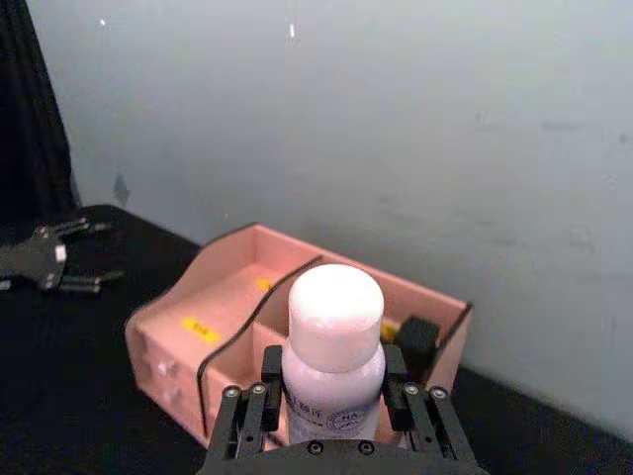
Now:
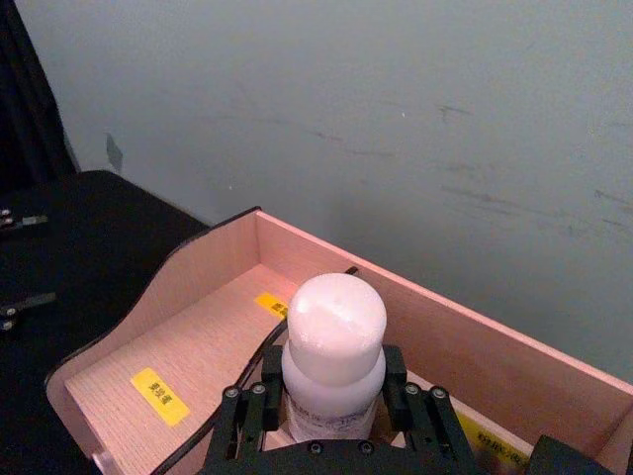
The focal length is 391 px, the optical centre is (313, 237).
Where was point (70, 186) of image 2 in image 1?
[82, 216]
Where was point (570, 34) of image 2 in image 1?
[431, 127]
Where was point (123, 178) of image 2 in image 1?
[127, 211]
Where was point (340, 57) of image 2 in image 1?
[310, 130]
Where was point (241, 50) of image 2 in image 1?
[243, 121]
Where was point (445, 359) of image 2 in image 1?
hidden
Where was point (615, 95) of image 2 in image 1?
[455, 159]
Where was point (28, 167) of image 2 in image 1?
[37, 201]
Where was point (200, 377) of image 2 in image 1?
[223, 321]
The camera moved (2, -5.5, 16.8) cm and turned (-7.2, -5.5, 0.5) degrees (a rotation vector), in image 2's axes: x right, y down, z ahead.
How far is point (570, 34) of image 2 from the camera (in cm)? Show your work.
Match in image 1: (431, 127)
Lens distortion: small
Without the rotation = (431, 127) rotated by (7.2, 5.5, -0.5) degrees = (479, 65)
Shift in x = 479 - 570 = -91 px
Pixels from centre = 479 - 313 = 166 px
Depth = (focal length * move right - pixels from centre * move ahead) / shift = (391 * 2 - 166 * 16.8) / (-91) = (782 - 2788.8) / (-91) = -2006.8 / (-91) = 22.1 cm
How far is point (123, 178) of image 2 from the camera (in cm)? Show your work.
Match in image 1: (127, 211)
Lens distortion: small
Without the rotation = (127, 211) rotated by (7.2, 5.5, -0.5) degrees = (168, 164)
Shift in x = 168 - 123 = 45 px
Pixels from centre = 168 - 313 = -145 px
Depth = (focal length * move right - pixels from centre * move ahead) / shift = (391 * 2 - (-145) * 16.8) / 45 = (782 - (-2436)) / 45 = 3218 / 45 = 71.5 cm
